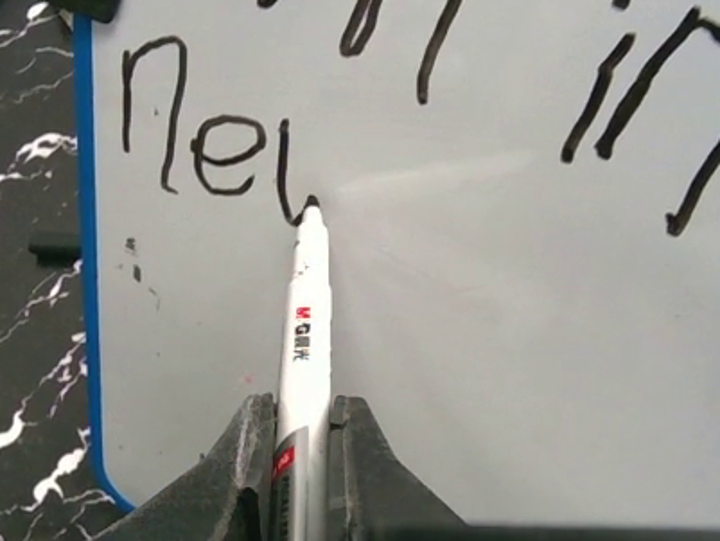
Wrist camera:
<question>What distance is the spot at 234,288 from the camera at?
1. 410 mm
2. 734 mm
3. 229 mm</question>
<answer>3</answer>
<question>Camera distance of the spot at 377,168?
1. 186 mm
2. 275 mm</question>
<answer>1</answer>
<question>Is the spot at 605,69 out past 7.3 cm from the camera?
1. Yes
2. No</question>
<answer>1</answer>
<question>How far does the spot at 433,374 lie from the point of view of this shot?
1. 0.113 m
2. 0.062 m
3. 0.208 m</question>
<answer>3</answer>
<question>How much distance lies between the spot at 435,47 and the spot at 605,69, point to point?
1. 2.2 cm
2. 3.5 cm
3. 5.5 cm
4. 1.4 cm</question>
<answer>2</answer>
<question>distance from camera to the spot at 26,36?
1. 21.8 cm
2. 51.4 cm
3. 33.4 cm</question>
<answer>2</answer>
